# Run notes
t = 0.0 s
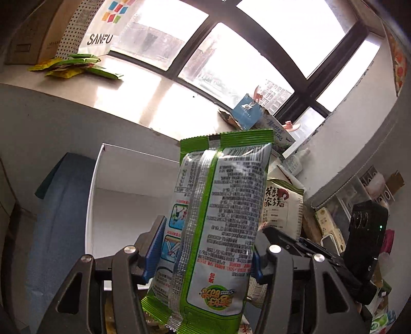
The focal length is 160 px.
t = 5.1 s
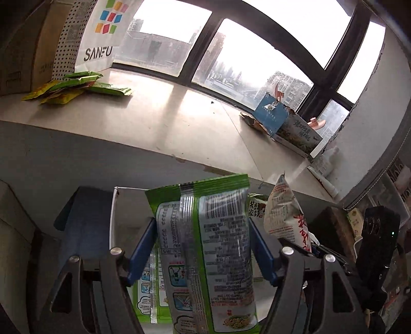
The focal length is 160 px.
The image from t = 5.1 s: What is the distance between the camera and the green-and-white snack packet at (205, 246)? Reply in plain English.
The distance from the camera to the green-and-white snack packet at (205, 246) is 96 millimeters.
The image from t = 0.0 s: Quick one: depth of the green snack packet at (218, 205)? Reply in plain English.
Relative to the camera, the green snack packet at (218, 205) sits at a depth of 87 millimeters.
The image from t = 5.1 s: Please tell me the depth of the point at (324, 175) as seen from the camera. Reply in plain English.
Looking through the camera, the point at (324, 175) is about 606 millimeters away.
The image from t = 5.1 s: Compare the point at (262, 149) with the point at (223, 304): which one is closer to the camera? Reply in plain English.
Looking at the point at (262, 149) and the point at (223, 304), the camera sits closer to the point at (223, 304).
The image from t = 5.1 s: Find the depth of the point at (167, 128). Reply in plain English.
Measured from the camera, the point at (167, 128) is 309 millimeters away.
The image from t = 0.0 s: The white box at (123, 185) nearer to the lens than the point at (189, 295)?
no
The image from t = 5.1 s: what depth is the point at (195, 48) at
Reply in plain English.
The point at (195, 48) lies at roughly 520 millimeters from the camera.
